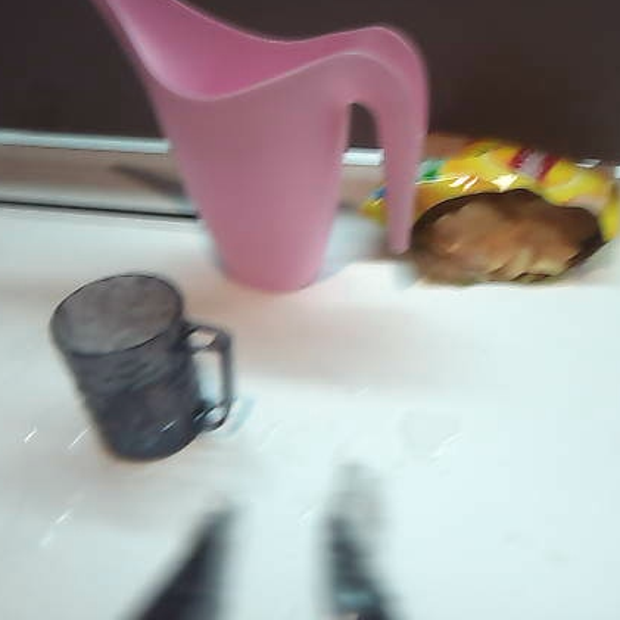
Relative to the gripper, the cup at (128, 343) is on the left.
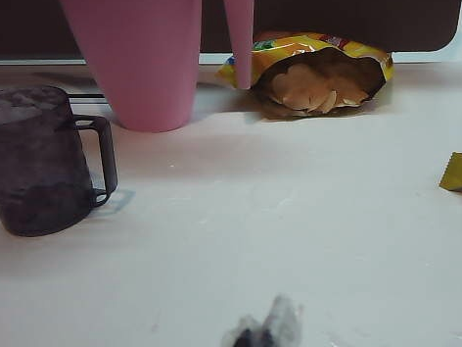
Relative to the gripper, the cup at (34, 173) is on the left.
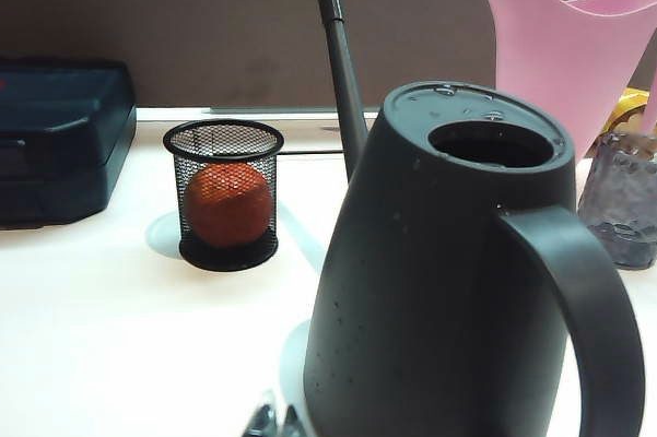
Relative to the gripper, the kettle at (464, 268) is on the right.
